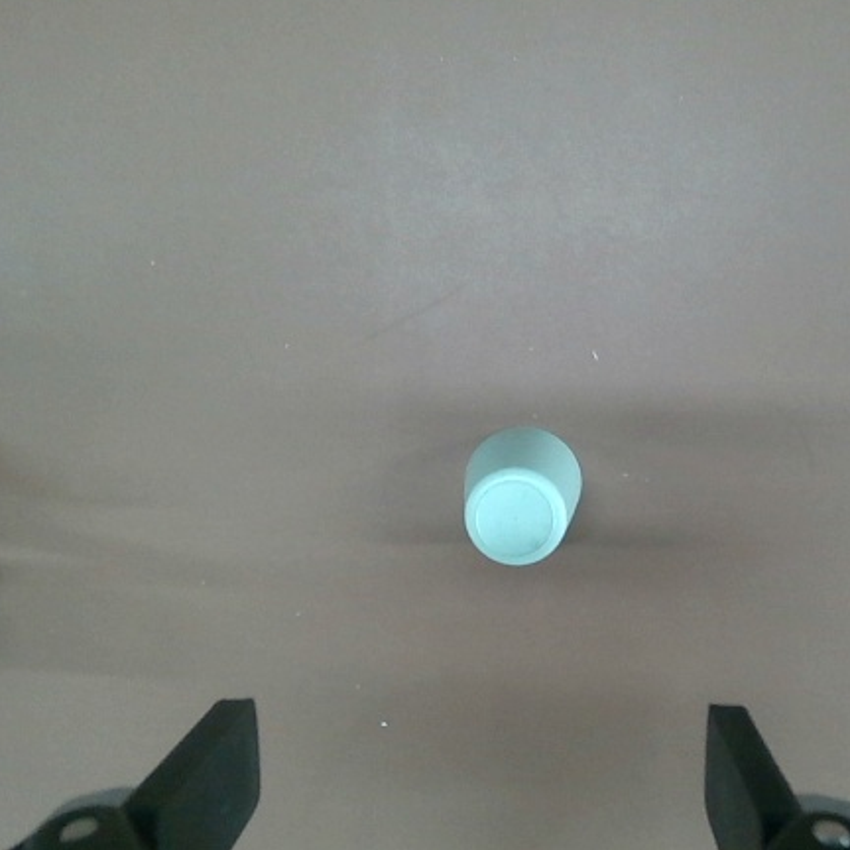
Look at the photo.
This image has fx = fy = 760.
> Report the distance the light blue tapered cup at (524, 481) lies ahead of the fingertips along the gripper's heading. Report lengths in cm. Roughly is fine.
25 cm or so.
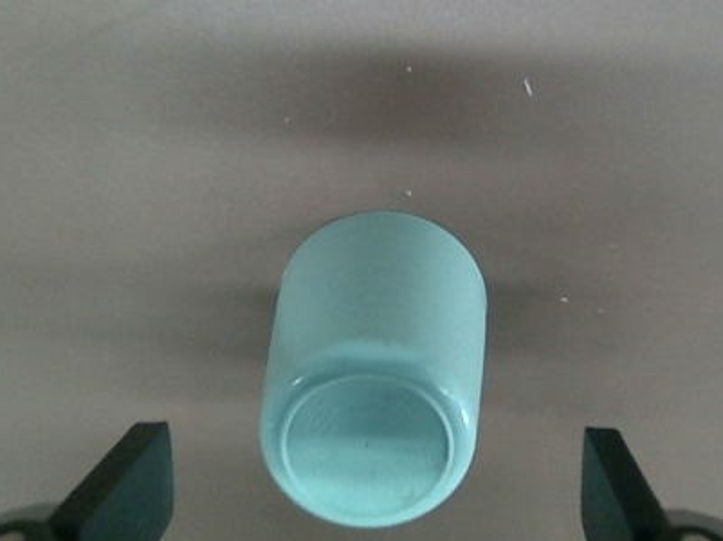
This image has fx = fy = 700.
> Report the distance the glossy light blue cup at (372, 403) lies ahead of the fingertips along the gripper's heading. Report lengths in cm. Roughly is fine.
1 cm or so.
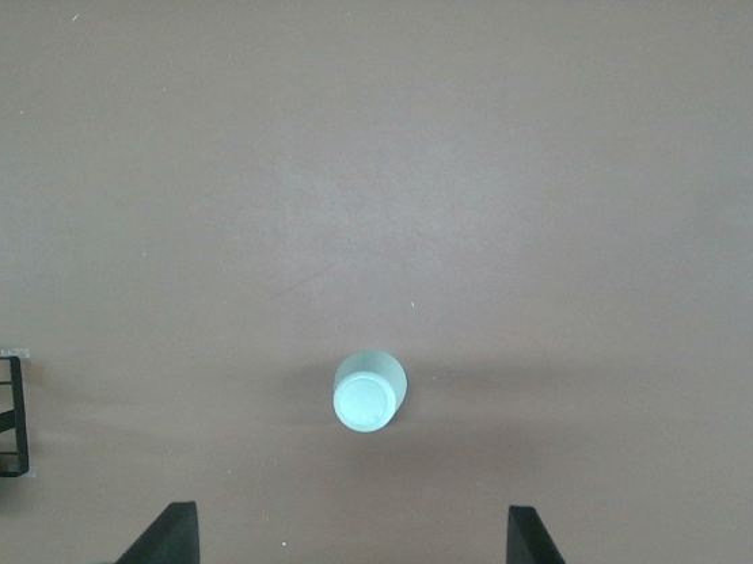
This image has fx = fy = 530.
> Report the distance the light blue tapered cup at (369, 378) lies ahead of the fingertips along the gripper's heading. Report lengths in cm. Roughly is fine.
31 cm or so.
